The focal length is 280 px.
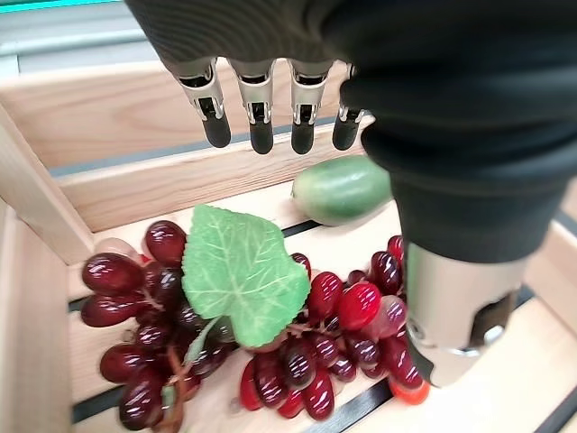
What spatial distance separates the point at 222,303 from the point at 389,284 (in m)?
0.133

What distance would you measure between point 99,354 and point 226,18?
0.781 ft

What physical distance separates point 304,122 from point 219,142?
49mm

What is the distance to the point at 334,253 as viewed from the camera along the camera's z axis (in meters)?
0.287

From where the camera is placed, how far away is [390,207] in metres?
0.328

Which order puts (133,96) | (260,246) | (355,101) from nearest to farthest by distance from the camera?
(355,101) < (260,246) < (133,96)

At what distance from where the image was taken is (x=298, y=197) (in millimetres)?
285

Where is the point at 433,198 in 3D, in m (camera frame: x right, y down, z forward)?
(0.031, -0.008, 0.064)

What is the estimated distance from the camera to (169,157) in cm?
25.6

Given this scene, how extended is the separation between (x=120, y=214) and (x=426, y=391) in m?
0.297

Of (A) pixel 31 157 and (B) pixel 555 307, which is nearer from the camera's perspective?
(A) pixel 31 157

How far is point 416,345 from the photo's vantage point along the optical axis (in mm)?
99

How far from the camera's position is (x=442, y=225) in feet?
0.221

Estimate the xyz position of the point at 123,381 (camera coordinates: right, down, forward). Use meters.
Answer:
(-0.102, 0.089, 0.169)

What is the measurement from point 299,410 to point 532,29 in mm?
216

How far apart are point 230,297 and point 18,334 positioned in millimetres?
126

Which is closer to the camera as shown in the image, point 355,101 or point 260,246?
point 355,101

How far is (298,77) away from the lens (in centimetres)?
13.3

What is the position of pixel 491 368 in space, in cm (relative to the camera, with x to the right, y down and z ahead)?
(16.1, 11.1, 23.1)

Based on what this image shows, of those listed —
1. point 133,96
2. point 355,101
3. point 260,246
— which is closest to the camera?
point 355,101

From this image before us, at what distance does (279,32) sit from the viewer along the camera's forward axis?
0.066 metres

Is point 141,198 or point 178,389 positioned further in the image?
point 141,198

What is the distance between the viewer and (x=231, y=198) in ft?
1.013
